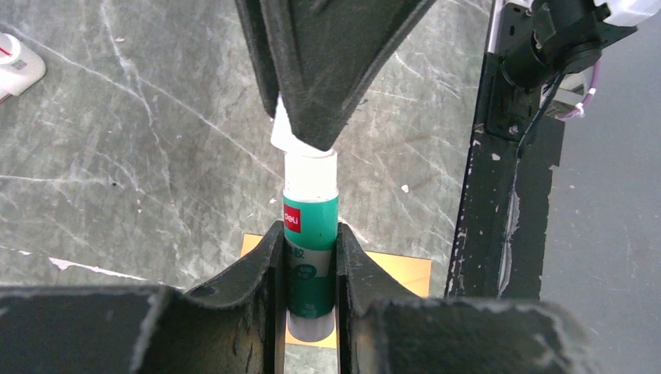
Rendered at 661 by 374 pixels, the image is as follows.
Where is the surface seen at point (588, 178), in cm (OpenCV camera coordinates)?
(34.8, -1.5, 44.8)

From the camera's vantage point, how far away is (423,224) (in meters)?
0.409

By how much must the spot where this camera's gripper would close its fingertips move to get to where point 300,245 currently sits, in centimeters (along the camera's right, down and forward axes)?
(-0.4, 0.1, -3.5)

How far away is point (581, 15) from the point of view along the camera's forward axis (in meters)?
0.317

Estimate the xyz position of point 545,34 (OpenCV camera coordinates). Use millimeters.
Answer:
(227, -163, 350)

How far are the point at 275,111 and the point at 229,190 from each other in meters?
0.290

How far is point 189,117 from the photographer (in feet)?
1.290

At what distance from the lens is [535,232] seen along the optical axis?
423 mm

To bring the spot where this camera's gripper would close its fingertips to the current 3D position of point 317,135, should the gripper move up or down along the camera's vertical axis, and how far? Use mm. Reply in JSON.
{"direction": "up", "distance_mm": 33}

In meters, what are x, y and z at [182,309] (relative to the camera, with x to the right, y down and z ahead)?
(-0.015, 0.012, 0.034)

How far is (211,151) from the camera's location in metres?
0.390

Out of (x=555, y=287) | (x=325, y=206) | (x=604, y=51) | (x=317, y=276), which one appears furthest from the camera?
(x=604, y=51)

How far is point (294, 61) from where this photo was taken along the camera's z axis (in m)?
0.083

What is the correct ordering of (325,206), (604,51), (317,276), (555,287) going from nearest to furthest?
(317,276) → (325,206) → (555,287) → (604,51)

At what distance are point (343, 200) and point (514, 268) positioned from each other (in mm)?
228

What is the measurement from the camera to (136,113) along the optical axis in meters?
0.386

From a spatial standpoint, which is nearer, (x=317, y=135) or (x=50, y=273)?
(x=317, y=135)

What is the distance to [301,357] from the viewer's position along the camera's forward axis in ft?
0.233

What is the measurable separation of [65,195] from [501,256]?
507 mm

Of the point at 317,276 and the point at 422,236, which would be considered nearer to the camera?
the point at 317,276

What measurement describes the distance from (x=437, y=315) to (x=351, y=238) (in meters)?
0.090

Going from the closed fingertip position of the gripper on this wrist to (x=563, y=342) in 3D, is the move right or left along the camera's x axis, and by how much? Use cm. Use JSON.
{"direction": "right", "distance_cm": 2.8}

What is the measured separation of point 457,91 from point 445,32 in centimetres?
8.8

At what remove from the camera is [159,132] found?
1.265 feet

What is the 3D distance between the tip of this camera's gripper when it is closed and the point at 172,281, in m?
0.280

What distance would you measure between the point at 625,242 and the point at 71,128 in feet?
2.291

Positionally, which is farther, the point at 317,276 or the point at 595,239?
the point at 595,239
